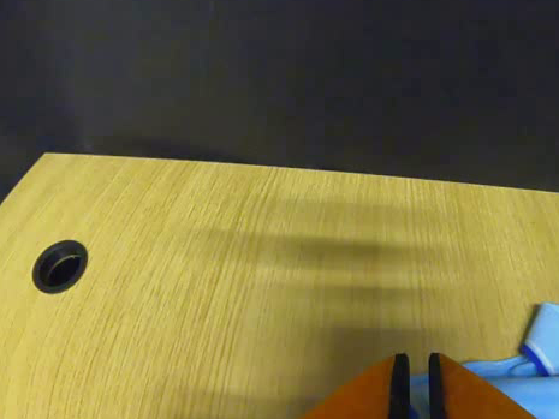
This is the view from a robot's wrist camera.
far object the point at (164,363) vs the point at (159,115): the point at (159,115)
camera depth of the point at (221,108): 30 cm
Euclidean the point at (418,139)–the point at (221,108): 16 cm
farther of the point at (268,48) and the point at (152,203): the point at (152,203)
the point at (418,139) vs the point at (332,12) farther: the point at (418,139)
the point at (268,48) → the point at (164,363) length: 24 cm
